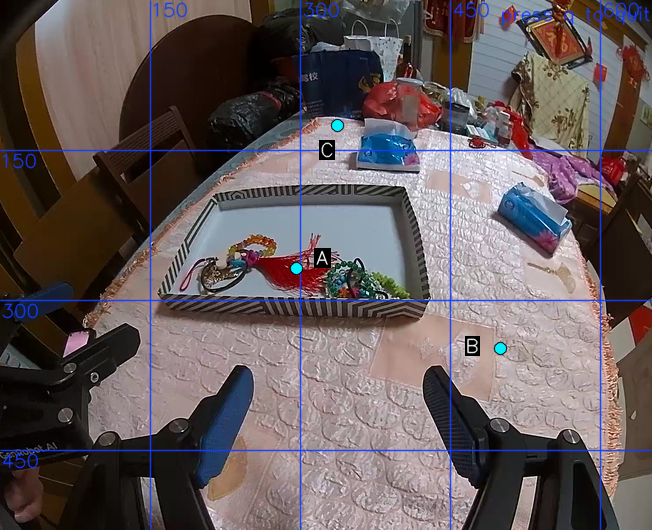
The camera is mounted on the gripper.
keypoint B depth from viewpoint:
0.25 metres
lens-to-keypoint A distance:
0.35 metres
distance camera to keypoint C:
0.74 metres
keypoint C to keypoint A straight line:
0.58 metres
